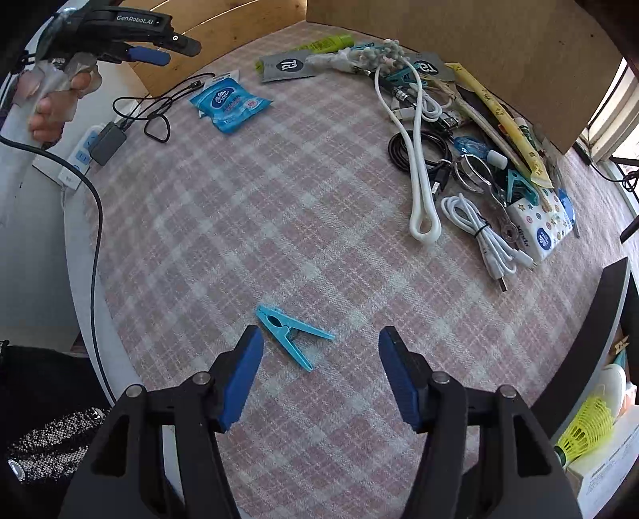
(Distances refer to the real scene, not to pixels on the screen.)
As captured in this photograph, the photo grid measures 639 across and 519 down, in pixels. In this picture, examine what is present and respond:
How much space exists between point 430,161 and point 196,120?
0.892 feet

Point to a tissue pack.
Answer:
(539, 224)

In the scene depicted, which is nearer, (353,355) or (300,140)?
(353,355)

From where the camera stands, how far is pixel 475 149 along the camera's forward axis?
0.543 ft

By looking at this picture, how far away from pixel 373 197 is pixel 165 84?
0.412 metres

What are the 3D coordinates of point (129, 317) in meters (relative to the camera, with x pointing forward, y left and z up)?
(0.175, 0.179, -0.049)

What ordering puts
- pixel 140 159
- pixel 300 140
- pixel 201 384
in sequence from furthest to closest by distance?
pixel 140 159 → pixel 300 140 → pixel 201 384

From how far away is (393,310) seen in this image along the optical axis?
0.159 meters

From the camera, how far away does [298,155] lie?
0.662ft

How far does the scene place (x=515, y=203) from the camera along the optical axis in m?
0.145

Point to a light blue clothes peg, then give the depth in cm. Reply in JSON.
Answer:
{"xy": [292, 339], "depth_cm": 15.4}

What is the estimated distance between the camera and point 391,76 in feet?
0.679

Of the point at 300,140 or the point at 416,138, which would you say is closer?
the point at 416,138

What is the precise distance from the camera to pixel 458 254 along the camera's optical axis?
0.164 meters

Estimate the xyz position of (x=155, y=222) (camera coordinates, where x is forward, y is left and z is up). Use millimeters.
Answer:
(200, 162, 43)

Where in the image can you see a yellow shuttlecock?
(587, 429)

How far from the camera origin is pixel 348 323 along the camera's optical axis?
0.524 feet

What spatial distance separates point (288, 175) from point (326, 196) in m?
0.040

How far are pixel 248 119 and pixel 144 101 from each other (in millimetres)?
295

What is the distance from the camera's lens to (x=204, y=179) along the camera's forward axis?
0.207m

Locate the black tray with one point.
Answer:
(591, 339)
